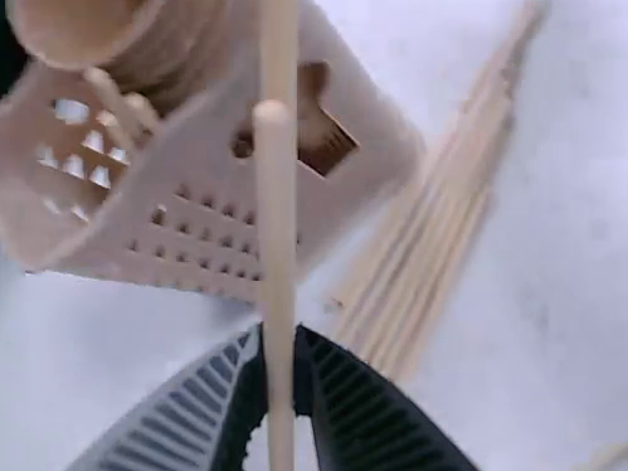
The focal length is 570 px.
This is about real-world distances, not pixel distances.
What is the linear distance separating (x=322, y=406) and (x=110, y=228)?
0.118 meters

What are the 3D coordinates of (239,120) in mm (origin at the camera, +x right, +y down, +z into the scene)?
(-26, -40, 199)

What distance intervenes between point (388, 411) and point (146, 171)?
4.73 inches

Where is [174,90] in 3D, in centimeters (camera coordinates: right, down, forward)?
(-4.3, -4.5, 17.7)

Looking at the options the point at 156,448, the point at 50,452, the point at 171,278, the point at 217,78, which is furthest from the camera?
the point at 50,452

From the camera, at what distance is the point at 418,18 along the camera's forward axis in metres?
0.298

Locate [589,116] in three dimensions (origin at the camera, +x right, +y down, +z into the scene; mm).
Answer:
(125, -54, 264)

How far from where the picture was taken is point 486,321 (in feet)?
0.895

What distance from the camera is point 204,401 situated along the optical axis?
107mm

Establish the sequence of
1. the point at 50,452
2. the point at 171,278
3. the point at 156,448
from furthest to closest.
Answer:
the point at 50,452 > the point at 171,278 > the point at 156,448

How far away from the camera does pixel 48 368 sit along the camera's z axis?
14.87 inches

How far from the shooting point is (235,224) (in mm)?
247

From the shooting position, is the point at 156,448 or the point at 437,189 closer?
the point at 156,448

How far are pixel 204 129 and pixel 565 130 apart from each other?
171 mm

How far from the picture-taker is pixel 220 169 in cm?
21.4

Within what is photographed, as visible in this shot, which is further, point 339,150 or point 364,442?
point 339,150

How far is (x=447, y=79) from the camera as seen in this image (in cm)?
28.9

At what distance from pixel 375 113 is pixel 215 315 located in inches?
5.99

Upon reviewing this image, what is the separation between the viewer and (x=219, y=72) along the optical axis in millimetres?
180

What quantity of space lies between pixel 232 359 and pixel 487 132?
0.203 metres

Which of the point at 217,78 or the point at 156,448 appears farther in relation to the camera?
the point at 217,78

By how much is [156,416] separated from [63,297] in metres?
0.311

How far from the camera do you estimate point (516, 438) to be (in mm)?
262
